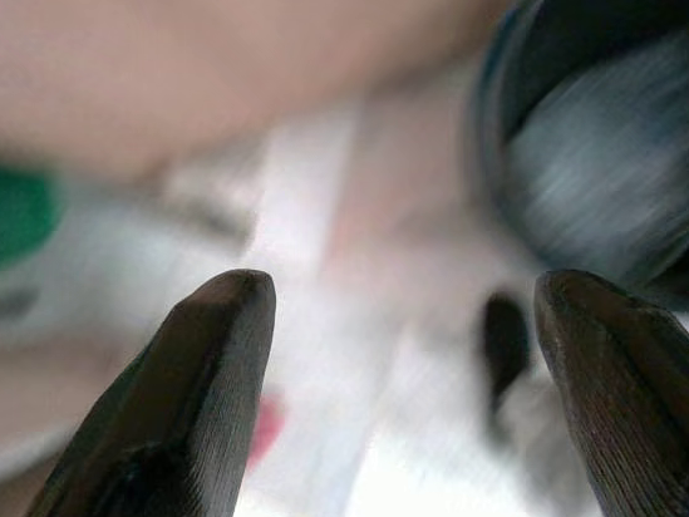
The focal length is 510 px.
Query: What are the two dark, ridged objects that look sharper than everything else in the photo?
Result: They are the fingers of a gripper.
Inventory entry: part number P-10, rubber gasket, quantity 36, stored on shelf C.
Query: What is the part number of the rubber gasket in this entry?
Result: The part number is P-10.
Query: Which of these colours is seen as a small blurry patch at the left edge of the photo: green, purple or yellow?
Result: Green
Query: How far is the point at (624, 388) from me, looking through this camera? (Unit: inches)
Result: 2.6 inches
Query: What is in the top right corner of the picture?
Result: It is a blurry, dark, rounded object with a greyish-blue area inside its rim.
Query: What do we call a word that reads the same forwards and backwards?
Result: A palindrome
